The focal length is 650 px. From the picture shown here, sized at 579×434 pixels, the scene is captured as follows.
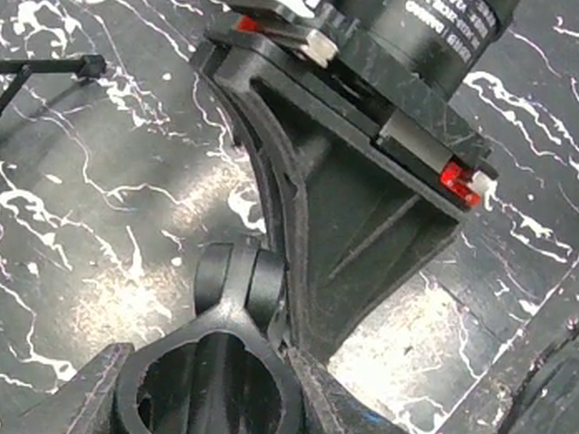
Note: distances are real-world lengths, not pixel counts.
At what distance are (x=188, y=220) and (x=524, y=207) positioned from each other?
23.2 centimetres

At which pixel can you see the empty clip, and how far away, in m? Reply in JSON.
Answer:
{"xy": [202, 428], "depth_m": 0.133}

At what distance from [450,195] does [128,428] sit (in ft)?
0.52

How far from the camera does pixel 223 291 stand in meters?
0.13

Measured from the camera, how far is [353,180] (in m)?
0.22

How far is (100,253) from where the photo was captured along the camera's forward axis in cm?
40.5

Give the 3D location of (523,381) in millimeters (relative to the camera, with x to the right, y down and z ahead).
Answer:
(156, 111, 446)

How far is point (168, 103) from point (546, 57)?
275 mm

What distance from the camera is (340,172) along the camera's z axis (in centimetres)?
21.5

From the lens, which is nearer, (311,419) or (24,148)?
(311,419)

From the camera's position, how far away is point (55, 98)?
0.42 meters

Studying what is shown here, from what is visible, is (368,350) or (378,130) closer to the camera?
(378,130)

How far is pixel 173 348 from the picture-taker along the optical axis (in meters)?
0.12

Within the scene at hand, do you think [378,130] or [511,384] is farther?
[511,384]

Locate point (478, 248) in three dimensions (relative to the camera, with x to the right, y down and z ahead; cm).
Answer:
(12.7, 2.2, 45.7)

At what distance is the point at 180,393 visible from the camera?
0.12 m

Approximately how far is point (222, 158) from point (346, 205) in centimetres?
22.8

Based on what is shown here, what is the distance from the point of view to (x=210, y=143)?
0.44 meters
